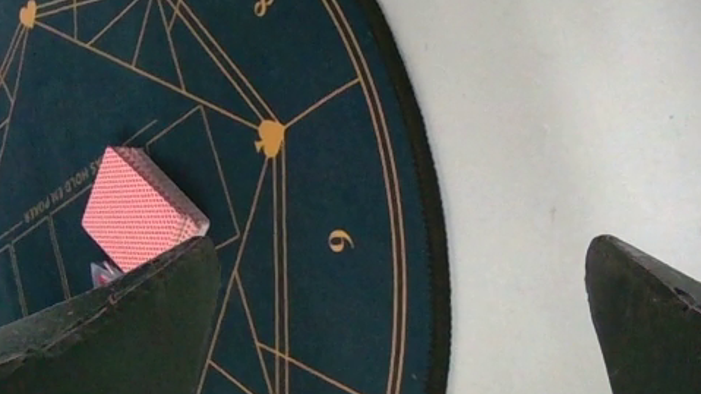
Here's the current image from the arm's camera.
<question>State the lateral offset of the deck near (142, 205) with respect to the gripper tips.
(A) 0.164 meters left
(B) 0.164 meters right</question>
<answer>A</answer>
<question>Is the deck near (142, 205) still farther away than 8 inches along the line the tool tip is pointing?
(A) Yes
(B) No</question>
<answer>B</answer>
